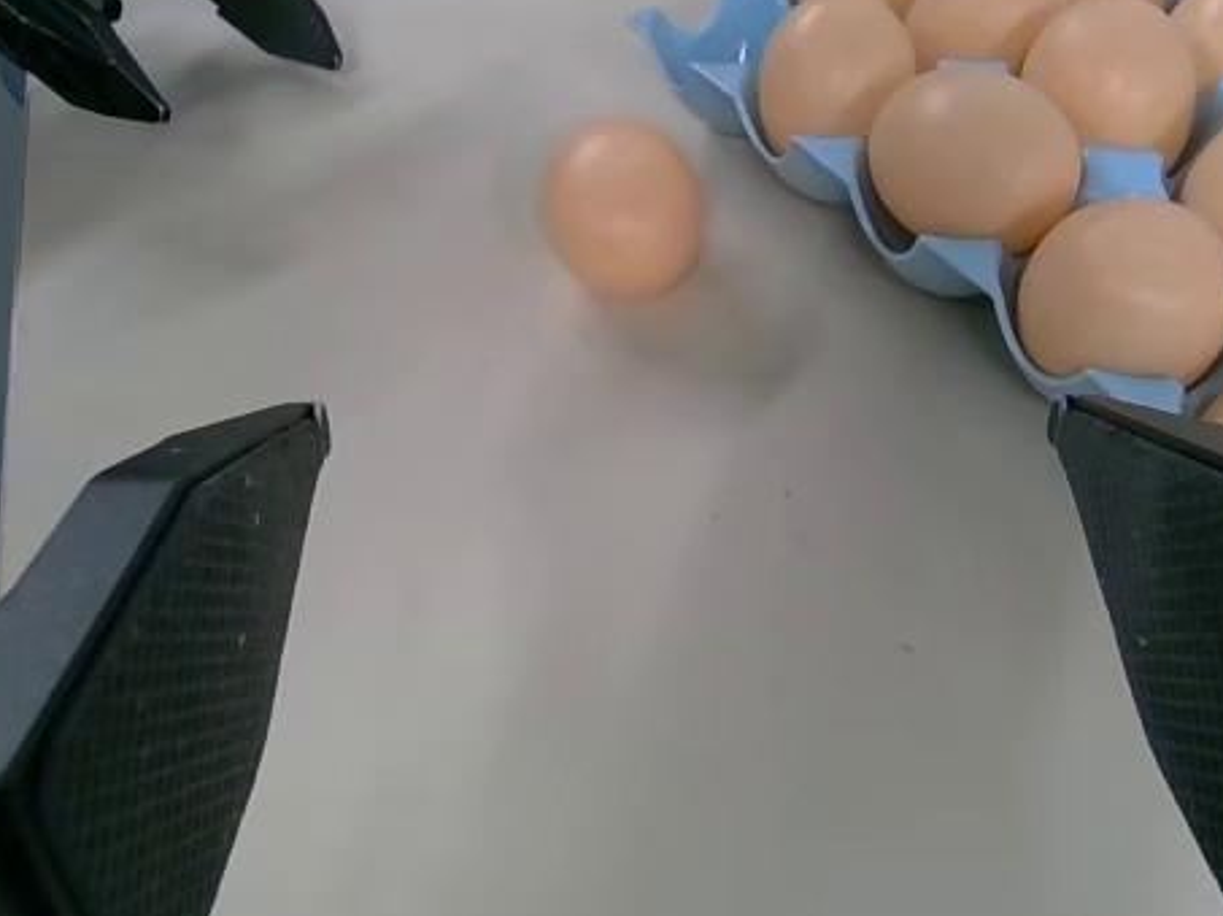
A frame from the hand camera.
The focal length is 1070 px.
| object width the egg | 1.5 in |
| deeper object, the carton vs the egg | the carton |
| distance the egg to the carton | 3.7 in |
